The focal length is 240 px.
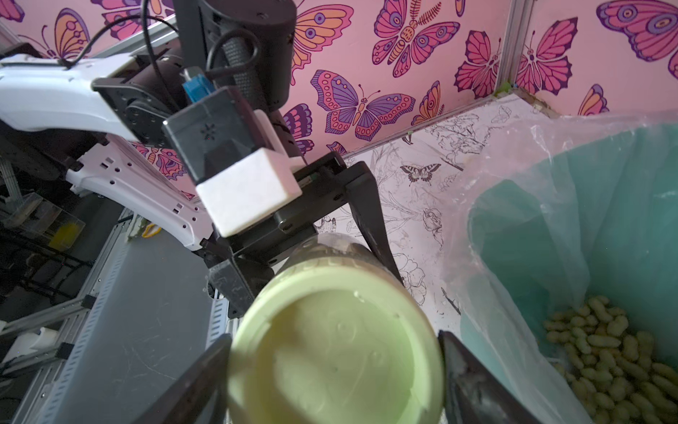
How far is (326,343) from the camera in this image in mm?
92

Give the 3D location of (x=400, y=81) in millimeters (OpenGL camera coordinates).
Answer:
(162, 322, -644)

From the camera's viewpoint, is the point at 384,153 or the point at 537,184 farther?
the point at 384,153

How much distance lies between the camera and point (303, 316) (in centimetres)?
9.0

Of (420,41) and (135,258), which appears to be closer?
(420,41)

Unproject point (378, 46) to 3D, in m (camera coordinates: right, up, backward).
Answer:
(0.093, 0.368, -0.578)

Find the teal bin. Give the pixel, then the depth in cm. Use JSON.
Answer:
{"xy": [557, 240], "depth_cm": 22.7}

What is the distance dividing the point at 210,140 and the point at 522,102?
0.76 m

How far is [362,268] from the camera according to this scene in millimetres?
84

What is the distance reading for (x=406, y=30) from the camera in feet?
1.85

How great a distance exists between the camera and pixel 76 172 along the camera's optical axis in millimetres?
310

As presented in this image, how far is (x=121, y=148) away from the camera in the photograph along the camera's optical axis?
0.35 meters

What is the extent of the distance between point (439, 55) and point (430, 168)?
278mm

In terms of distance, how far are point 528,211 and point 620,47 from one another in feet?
1.58

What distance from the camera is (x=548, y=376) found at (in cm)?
12.9

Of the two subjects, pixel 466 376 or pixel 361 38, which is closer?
pixel 466 376

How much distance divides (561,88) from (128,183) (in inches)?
33.96

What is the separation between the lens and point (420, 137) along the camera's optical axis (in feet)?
2.12
